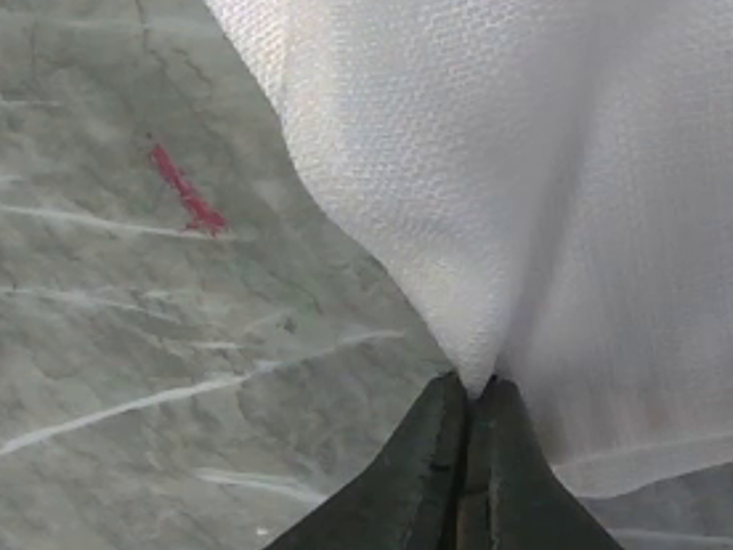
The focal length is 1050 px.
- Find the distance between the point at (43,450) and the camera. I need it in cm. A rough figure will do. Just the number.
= 18
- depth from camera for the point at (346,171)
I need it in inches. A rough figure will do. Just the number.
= 5
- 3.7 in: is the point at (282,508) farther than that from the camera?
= yes
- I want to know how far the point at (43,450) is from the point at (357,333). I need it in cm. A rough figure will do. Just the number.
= 6
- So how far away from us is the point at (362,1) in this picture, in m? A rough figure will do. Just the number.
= 0.12
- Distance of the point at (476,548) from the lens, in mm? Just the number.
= 86
